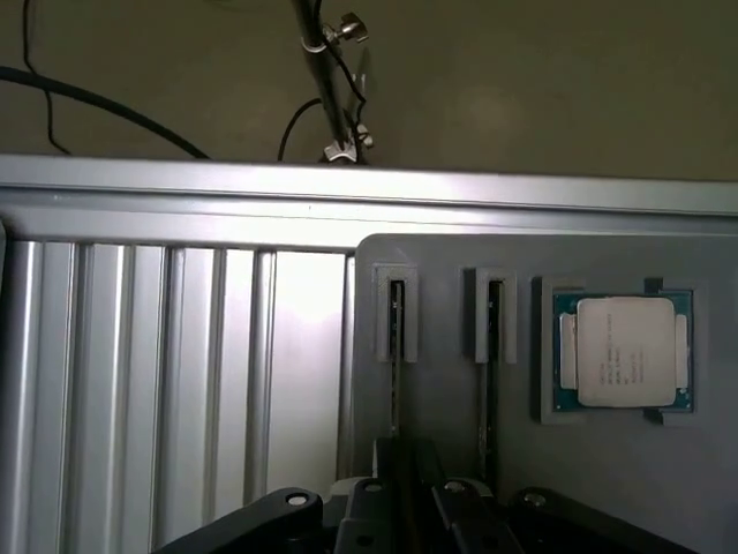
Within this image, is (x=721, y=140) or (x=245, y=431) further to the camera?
(x=721, y=140)

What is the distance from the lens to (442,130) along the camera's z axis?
3.477 feet

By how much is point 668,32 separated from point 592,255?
4.031ft

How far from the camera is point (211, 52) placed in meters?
1.074

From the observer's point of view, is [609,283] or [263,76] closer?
[609,283]

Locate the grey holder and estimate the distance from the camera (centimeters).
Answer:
(444,394), 18.8 centimeters

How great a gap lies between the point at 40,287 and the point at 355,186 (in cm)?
14.4

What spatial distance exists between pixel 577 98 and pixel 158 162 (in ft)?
3.653

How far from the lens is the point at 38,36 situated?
1.081 meters

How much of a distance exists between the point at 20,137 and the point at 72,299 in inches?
46.16

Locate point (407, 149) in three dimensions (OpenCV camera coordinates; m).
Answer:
(0.092, -0.309, 1.057)

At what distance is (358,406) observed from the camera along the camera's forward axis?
189 mm

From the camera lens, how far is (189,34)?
1.078 m

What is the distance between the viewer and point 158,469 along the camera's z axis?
0.194 m

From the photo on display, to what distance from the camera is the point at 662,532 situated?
186 millimetres

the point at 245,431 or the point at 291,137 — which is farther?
the point at 291,137

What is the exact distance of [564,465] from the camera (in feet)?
0.611

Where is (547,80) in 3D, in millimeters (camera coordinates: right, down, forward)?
(424, -478, 1066)
